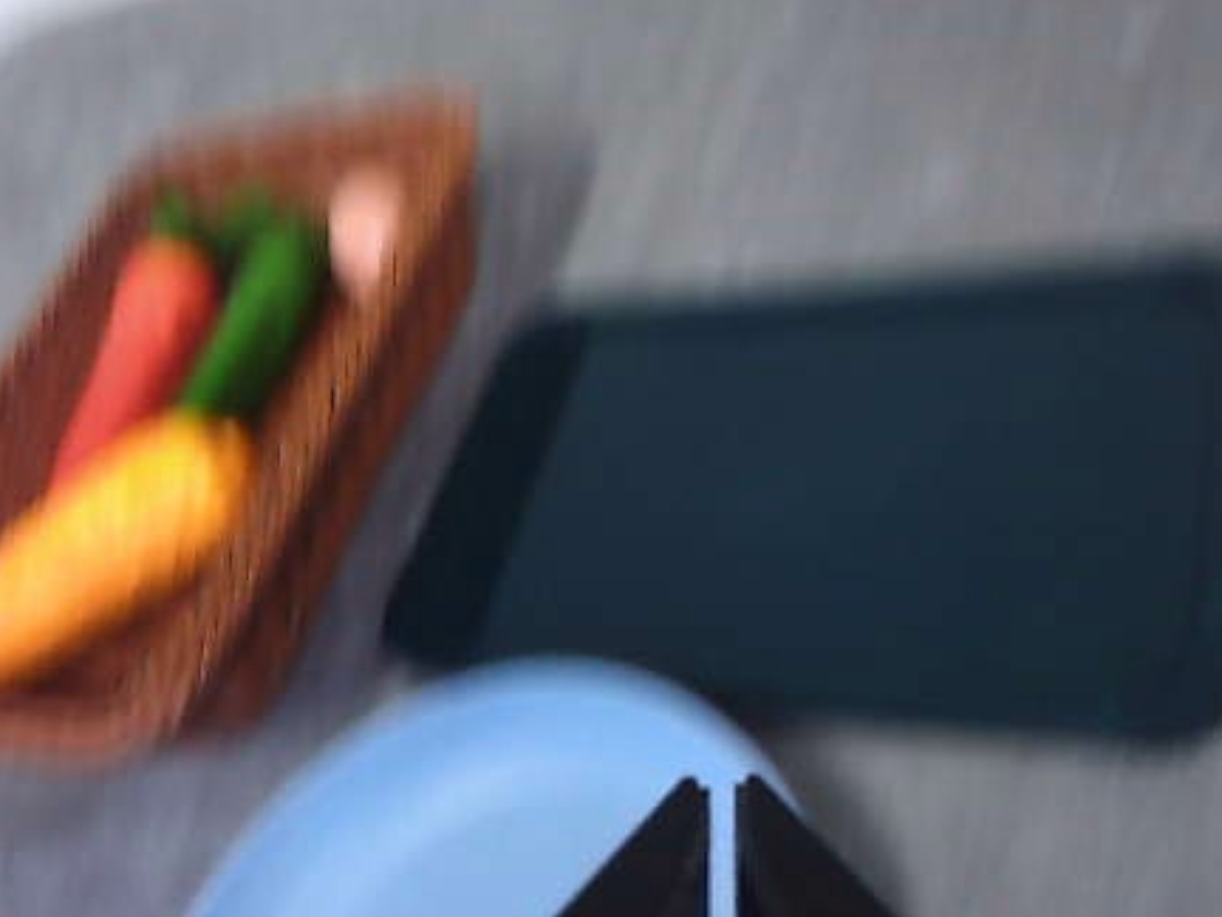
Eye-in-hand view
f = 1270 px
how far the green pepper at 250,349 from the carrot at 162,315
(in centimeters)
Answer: I get 5 cm.
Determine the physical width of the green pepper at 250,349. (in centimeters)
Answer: About 3 cm across.
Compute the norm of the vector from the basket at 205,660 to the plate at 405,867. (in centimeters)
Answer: About 8 cm, straight-line.
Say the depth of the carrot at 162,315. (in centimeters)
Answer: Maybe 52 cm.
